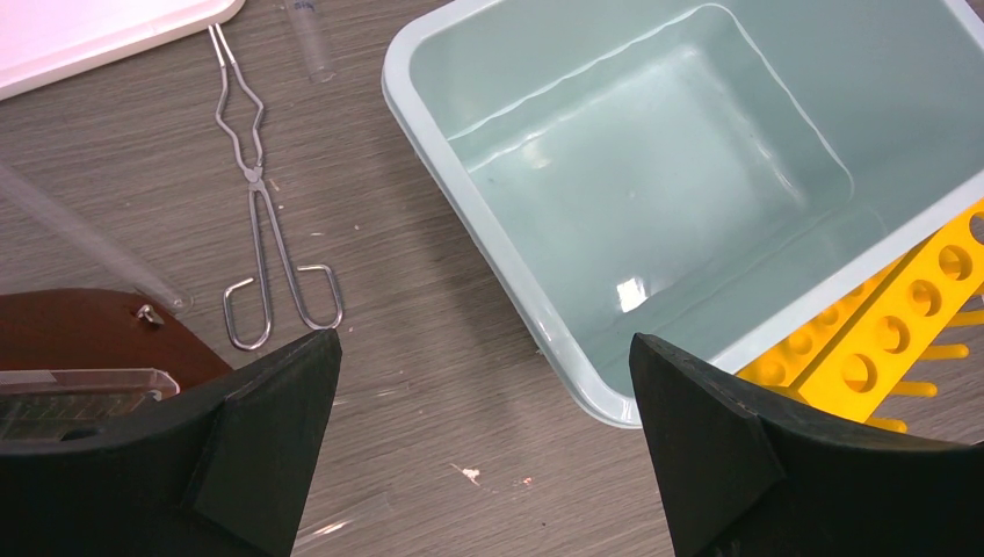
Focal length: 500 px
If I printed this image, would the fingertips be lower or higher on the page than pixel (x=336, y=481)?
Higher.
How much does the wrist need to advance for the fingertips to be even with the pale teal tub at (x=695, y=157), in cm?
About 24.1 cm.
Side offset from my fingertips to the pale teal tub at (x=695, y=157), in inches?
6.4 in right.
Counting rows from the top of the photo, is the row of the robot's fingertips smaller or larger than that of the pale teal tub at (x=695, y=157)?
Larger.
